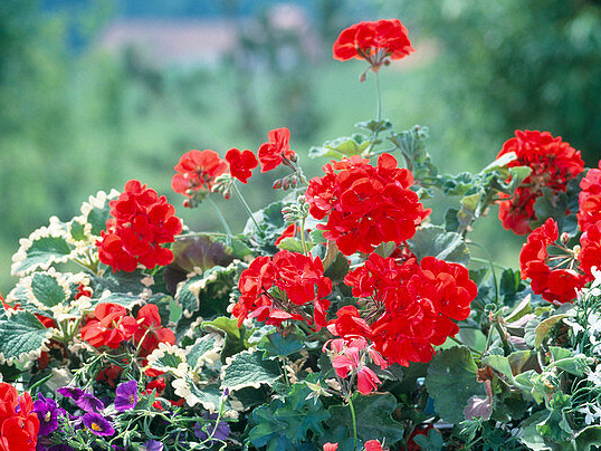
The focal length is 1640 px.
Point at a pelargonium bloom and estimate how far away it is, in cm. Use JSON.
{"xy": [137, 231], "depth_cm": 132.6}
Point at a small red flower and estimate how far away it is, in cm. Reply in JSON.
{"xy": [374, 42], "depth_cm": 133.5}
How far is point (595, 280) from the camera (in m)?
1.215
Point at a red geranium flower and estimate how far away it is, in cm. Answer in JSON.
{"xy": [365, 203], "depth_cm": 117.5}
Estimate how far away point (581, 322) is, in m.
1.224
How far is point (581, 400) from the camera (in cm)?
121.8
